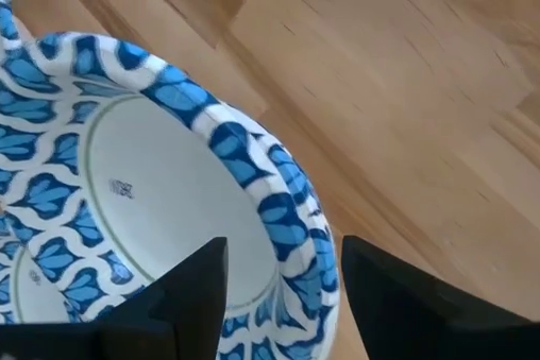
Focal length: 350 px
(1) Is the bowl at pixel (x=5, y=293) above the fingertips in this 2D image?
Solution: No.
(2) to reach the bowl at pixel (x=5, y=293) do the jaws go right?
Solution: No.
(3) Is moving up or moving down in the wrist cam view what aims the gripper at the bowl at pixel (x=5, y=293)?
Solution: Down.
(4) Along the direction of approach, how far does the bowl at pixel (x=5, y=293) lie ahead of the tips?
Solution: About 154 millimeters.
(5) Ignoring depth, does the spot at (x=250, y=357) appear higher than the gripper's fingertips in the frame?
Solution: No.
